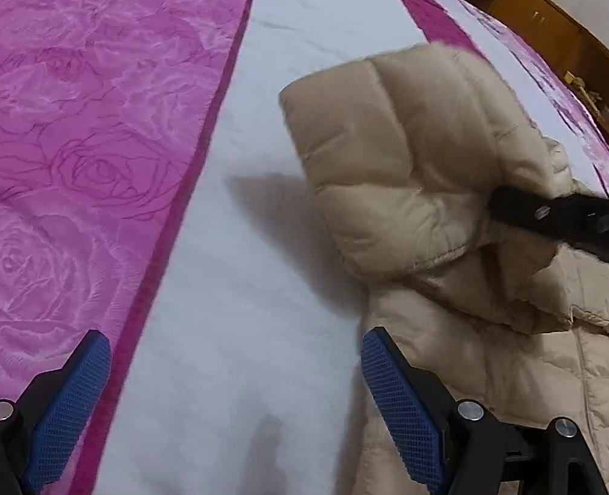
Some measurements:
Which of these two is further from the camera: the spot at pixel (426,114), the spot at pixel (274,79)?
the spot at pixel (274,79)

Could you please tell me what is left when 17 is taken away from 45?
Taking 17 away from 45 leaves 28.

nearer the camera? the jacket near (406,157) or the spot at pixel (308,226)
the jacket near (406,157)

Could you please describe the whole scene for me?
A beige quilted garment, which looks like a puffer jacket, lies on fabric with pink and white areas, and part of it is folded up. Black gripper fingers with blue ribbed pads reach in from the bottom, and another dark gripper part at the right is close to the garment. Something brown and wooden-looking is partly visible in the top right corner.

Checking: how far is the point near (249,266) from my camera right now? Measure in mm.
around 191 mm

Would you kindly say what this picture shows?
It shows a beige padded garment being handled by a gripper on a pink and white fabric surface.

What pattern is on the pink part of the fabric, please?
Large roses

